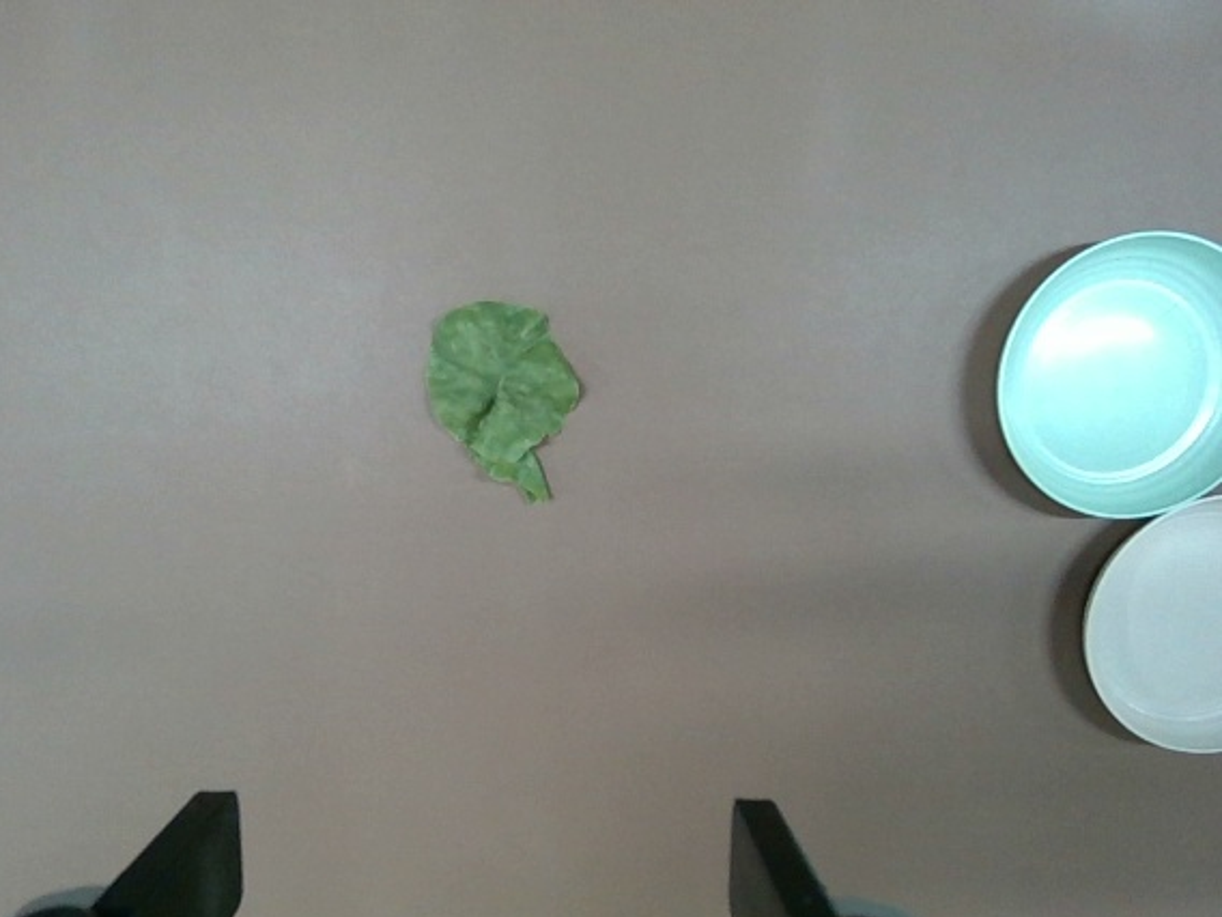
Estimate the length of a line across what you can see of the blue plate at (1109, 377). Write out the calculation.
Actual span ~ 19.4 cm
Edge pixels: (1110, 240), (1110, 515)
Span in the image = 515 - 240 = 275 px
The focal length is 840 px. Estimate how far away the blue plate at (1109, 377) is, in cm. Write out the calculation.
Distance = focal length * actual span / span in the image = 840 * 19.4 / 275 = 59.3 cm
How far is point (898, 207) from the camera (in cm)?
58.7
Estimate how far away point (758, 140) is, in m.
0.579
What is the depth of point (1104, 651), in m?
0.625
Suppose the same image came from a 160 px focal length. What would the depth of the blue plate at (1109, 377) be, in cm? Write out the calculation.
Distance = focal length * actual span / span in the image = 160 * 19.4 / 275 = 11.3 cm
